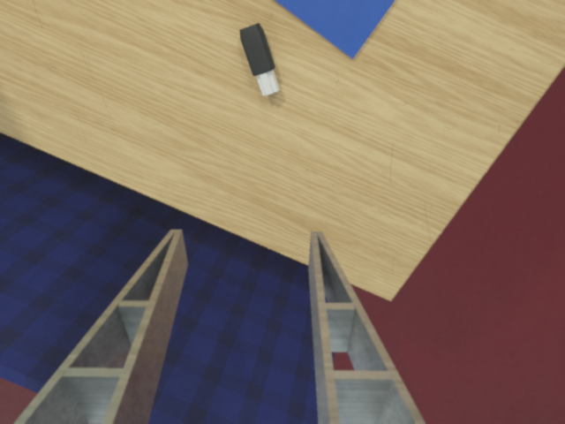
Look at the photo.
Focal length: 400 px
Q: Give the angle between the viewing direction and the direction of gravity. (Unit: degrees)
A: 31 deg
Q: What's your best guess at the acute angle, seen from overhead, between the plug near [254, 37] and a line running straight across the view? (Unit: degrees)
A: 71 deg
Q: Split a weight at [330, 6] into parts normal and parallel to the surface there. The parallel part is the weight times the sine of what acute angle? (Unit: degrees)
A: 0 deg
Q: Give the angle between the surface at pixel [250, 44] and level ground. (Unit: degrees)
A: 0 deg
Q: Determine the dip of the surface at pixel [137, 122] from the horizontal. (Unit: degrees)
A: 0 deg
